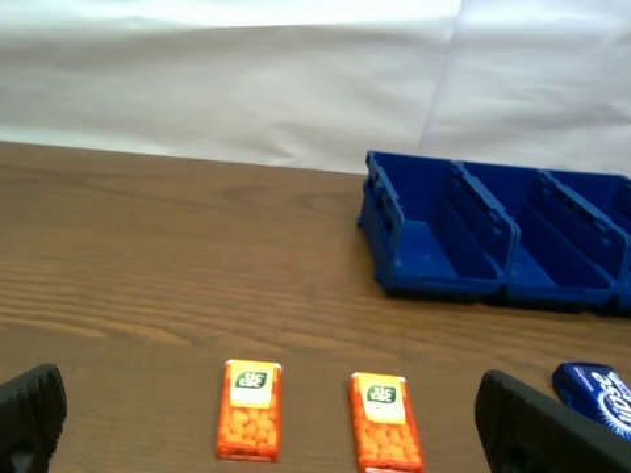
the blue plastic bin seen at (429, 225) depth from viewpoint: 495 mm
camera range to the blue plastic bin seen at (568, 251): 407 mm
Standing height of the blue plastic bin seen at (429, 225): 84 mm
